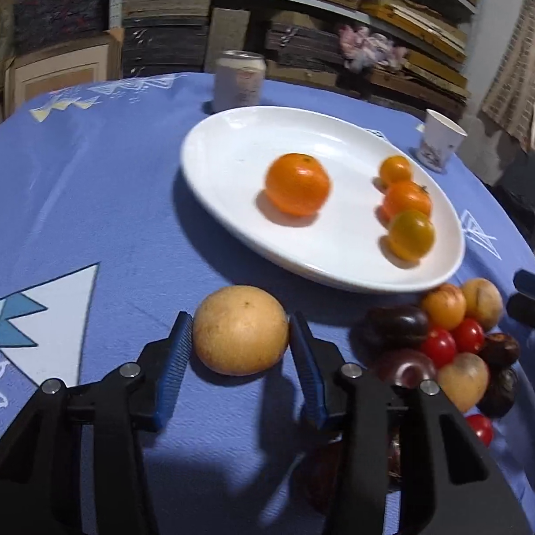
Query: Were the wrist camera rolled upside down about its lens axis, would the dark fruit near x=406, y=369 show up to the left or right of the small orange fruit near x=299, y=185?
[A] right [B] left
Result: [B] left
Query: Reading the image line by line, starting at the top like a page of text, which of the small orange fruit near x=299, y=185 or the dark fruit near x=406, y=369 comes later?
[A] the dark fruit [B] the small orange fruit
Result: [A] the dark fruit
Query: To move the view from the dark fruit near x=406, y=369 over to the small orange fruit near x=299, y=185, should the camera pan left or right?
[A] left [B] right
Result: [A] left
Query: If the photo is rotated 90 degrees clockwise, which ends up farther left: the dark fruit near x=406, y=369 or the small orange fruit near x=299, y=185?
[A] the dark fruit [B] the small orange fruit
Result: [A] the dark fruit
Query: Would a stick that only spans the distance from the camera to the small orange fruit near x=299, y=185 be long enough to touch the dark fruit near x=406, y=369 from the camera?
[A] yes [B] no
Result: [A] yes
